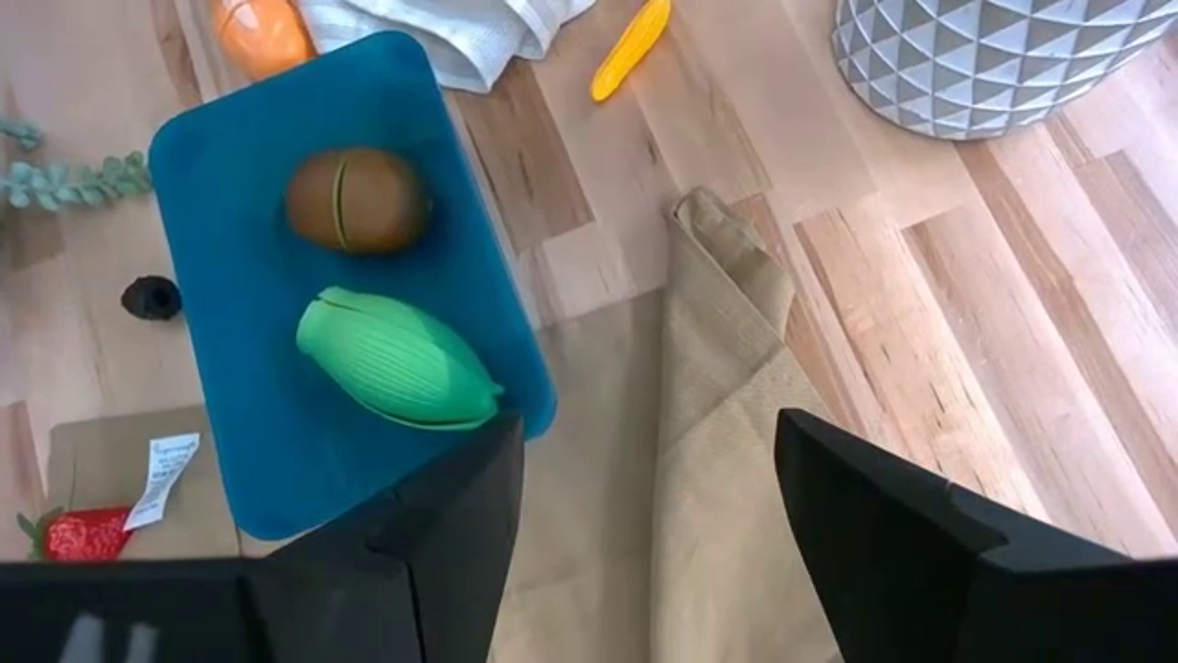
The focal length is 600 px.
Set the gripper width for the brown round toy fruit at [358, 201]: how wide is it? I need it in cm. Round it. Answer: 6 cm
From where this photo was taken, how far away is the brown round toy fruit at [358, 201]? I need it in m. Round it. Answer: 0.26 m
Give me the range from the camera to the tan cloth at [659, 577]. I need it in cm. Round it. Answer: 25 cm
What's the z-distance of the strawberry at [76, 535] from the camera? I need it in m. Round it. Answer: 0.26 m
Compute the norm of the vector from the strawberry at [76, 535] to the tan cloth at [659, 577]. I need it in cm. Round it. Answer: 26 cm
